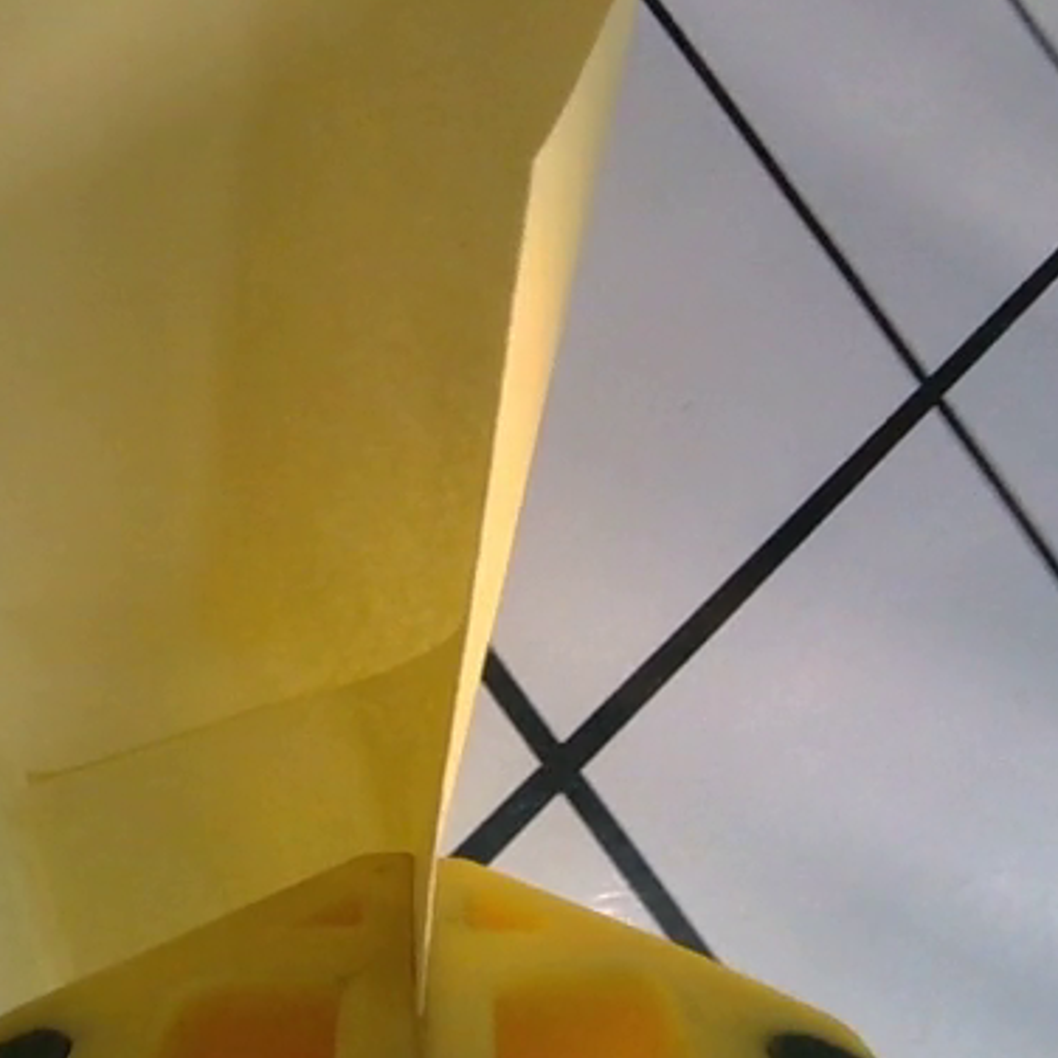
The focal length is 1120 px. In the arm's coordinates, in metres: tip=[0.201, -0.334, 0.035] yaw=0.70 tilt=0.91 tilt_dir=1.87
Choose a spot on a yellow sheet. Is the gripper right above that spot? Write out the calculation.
Yellow sheet: at (201, 133)
Going straight down, the gripper lands at: (287, 919)
Offset right in the picture ≈ -0.018 m
Offset up in the picture ≈ 0.089 m
Picture right, in the arm's axes = (cos(yaw), sin(yaw)) = (cos(0.70), sin(0.70)) = (0.765, 0.644)
Picture up, in the arm's axes = (-sin(yaw), cos(yaw)) = (-0.644, 0.765)
Move = offset right × picture right + offset up × picture up = -0.018 × (0.765, 0.644) + 0.089 × (-0.644, 0.765) = (-0.071, 0.056) m
Goal = tip + move = (0.201, -0.334) + (-0.071, 0.056) = (0.130, -0.278) m
Length of the move = √((-0.071)² + 0.056²) = 0.090 m
Lined up (within 0.02 m)? 0.090 ≥ 0.02, so no
